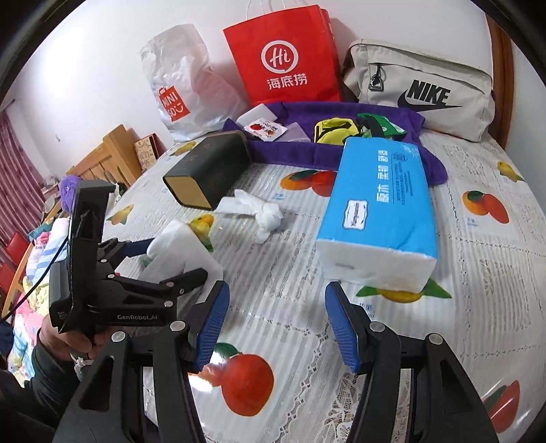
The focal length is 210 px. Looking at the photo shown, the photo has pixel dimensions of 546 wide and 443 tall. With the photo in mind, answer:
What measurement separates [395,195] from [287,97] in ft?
1.352

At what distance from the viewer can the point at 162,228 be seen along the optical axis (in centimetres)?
28.8

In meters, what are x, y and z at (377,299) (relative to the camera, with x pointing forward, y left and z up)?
(0.151, -0.081, -0.055)

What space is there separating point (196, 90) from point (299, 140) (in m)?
0.292

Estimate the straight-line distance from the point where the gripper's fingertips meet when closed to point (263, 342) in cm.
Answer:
5.8

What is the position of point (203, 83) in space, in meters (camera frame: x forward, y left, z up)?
(0.386, 0.175, 0.352)

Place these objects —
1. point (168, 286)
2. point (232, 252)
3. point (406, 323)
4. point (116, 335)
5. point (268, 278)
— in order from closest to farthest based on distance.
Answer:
1. point (116, 335)
2. point (406, 323)
3. point (168, 286)
4. point (268, 278)
5. point (232, 252)

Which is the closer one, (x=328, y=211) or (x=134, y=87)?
(x=328, y=211)

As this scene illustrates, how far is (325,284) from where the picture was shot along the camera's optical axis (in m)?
0.174

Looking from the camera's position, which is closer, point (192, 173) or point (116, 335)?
point (116, 335)

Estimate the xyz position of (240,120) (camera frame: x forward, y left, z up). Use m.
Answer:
(0.370, 0.073, 0.220)

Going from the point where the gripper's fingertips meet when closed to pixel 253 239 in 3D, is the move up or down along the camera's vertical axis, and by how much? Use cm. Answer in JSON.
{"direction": "up", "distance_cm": 2.8}

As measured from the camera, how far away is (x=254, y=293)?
18.3cm

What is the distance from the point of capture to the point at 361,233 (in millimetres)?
130

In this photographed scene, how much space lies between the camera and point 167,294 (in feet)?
0.498

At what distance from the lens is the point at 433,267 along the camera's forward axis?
0.112 meters

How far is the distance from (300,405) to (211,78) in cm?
60.3

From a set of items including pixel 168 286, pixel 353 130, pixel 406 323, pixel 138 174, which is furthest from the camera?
pixel 138 174

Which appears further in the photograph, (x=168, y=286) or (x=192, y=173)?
(x=192, y=173)

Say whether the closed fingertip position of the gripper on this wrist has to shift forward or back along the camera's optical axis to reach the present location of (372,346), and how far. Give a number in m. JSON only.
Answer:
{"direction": "back", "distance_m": 0.063}

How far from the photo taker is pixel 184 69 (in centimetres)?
34.3

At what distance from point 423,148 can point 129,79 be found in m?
1.033

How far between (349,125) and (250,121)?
193mm

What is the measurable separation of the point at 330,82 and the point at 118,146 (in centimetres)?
93.4

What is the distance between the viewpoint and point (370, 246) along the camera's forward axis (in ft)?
0.406

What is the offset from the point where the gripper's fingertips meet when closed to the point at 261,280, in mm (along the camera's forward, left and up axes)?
(61, 16, -9)

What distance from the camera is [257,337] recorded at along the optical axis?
15.5 centimetres
